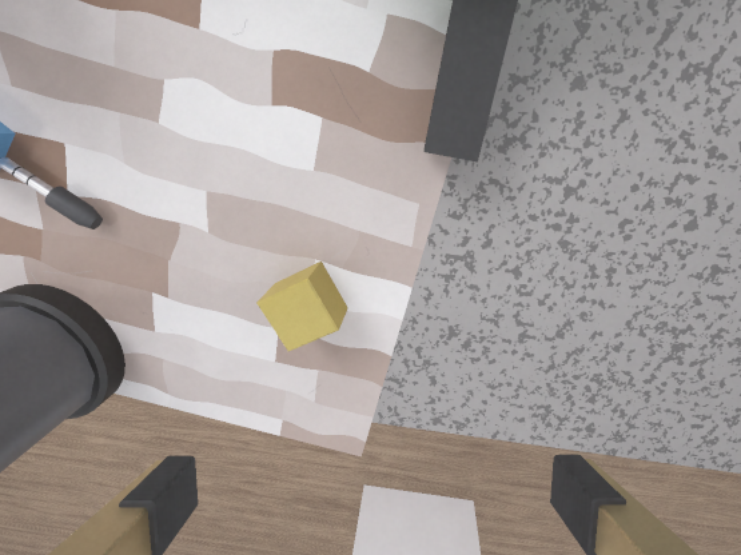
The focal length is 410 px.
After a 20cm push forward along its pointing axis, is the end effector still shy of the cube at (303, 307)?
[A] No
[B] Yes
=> A
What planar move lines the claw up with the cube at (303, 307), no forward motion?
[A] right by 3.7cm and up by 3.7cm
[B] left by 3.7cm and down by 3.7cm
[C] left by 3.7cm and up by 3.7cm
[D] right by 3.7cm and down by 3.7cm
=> C
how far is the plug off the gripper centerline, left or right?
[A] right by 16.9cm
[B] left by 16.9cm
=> B
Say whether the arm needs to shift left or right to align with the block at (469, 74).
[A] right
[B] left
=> A
